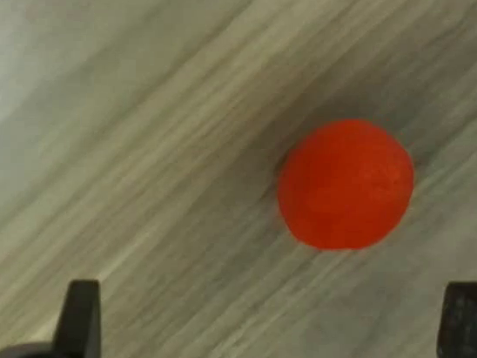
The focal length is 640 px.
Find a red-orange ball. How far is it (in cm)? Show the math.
Pixel: (345, 184)
Endpoints: (295, 236), (393, 138)
Span in the image = sqrt((393 - 295)^2 + (236 - 138)^2) = 139 px
True span: about 4.5 cm
Distance from the camera = focal length * true span / span in the image = 640 * 4.5 / 139 = 20.7 cm
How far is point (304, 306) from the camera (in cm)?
26.4
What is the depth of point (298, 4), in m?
0.219
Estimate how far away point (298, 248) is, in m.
0.254
